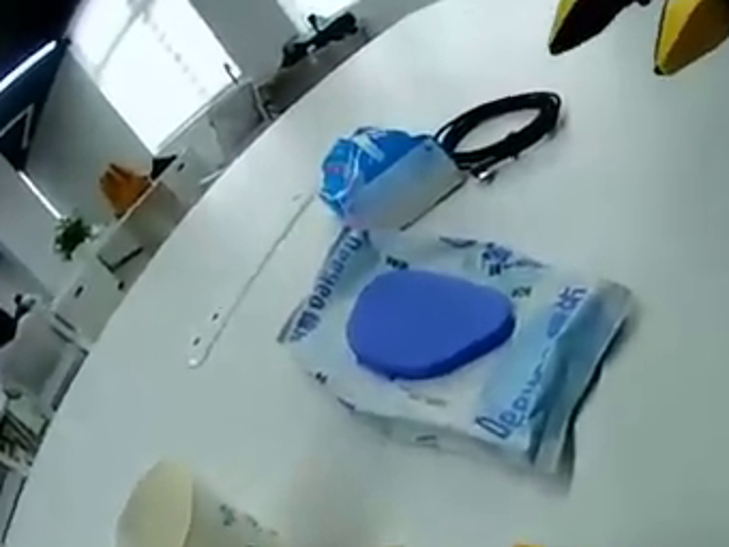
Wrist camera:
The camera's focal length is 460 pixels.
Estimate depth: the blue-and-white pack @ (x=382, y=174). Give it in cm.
36.5

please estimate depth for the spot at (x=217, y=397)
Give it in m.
0.372

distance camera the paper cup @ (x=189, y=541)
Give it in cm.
15.0

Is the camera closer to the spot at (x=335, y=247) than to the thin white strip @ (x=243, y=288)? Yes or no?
Yes.

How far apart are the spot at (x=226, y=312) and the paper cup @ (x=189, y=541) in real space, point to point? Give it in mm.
348

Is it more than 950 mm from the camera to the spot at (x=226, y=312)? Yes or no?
No.

